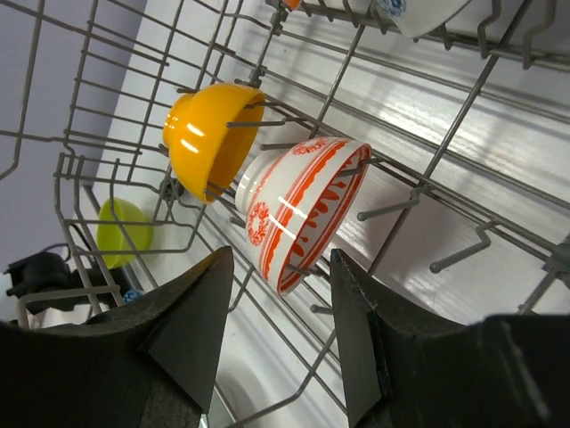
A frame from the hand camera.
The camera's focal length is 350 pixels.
- Estimate, in the real 3D scene, the distance from the surface at (142, 113) to the surface at (75, 53). Use cm. Just the number.
= 20.0
- Is the distance from the camera to the surface at (18, 203) greater than the distance to the surface at (97, 311)? (Y/N)
= Y
- Between the surface at (81, 134) and the surface at (350, 144), what's closest to the camera?
= surface at (350, 144)
